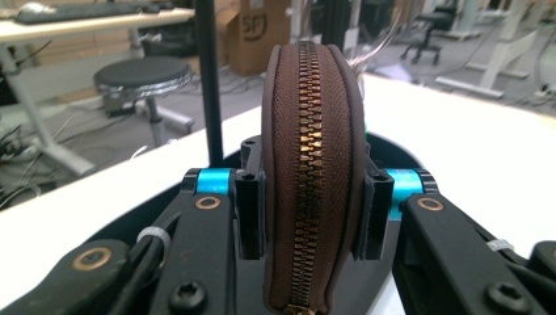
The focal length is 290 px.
Q: Looking at this photo, what's the depth of the surface at [273, 184]?
A: From the look of it, the surface at [273, 184] is 7.7 centimeters from the camera.
Q: Camera-wise, the surface at [442, 17] or the surface at [241, 45], which is closer?
A: In this photo, of the surface at [442, 17] and the surface at [241, 45], the one closer to the camera is the surface at [241, 45].
Q: how far behind the surface at [514, 264], depth-wise, is the surface at [487, 167]?
A: With the surface at [514, 264] set to zero depth, the surface at [487, 167] sits at 23.6 centimeters.
Q: How far into the scene is the surface at [74, 34], counting from the camera?
A: From the lens, the surface at [74, 34] is about 97.2 centimeters away.
